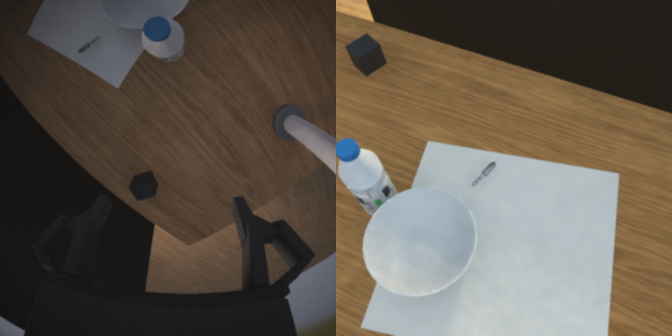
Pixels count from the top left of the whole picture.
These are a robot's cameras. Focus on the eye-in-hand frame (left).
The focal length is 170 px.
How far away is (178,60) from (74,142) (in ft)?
1.076

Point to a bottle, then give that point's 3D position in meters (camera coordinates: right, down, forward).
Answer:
(159, 32), at (-0.014, -0.147, 0.150)

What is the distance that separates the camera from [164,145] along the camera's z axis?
0.404m

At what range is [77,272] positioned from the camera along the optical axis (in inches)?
2.17

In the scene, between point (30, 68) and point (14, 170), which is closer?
point (30, 68)

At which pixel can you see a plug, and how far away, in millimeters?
[87,45], 283 millimeters

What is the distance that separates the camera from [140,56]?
30.3cm

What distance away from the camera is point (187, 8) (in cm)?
24.0

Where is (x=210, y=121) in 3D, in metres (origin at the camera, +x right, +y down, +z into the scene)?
(0.092, -0.101, 0.364)

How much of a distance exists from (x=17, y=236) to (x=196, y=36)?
2.325 ft

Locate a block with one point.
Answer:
[143,185]

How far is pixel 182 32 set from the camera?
7.18 inches

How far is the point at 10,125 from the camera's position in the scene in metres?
0.522

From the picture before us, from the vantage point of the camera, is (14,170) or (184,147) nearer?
(184,147)

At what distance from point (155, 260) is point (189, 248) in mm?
589

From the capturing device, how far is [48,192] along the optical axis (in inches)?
21.85

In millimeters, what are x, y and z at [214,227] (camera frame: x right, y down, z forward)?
(152, 197, 539)

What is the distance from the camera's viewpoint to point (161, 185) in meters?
0.464

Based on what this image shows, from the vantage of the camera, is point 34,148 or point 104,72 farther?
point 34,148

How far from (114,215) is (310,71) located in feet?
2.882
